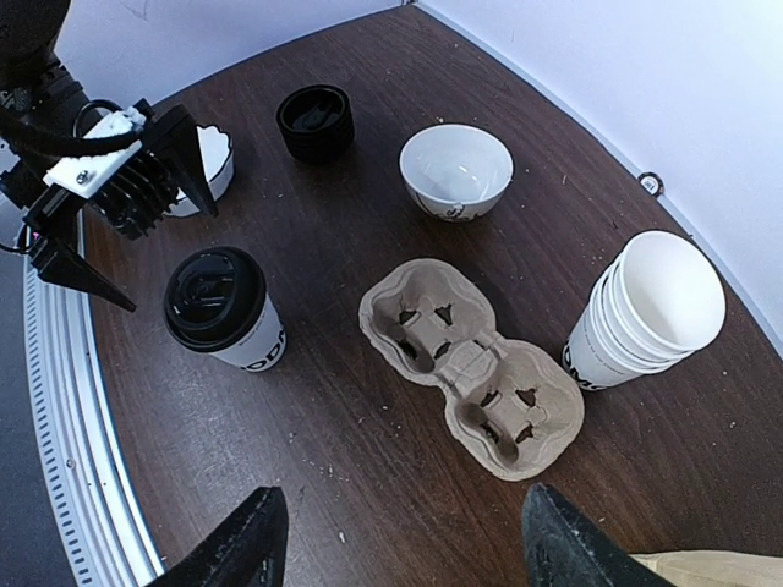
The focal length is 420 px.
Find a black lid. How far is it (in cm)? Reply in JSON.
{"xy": [215, 292], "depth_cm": 28.9}
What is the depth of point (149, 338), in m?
0.406
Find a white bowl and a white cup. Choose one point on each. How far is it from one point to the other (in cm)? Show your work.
White bowl: at (455, 165), depth ~ 45.5 cm
White cup: at (669, 299), depth ~ 24.6 cm
Offset across the image ~ 19.2 cm
Depth offset = 45.5 - 24.6 = 20.9 cm
Distance = sqrt(offset across the image**2 + depth offset**2) = sqrt(19.2**2 + 20.9**2) = 28.4 cm
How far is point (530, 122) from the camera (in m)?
0.526
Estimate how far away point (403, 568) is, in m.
0.300
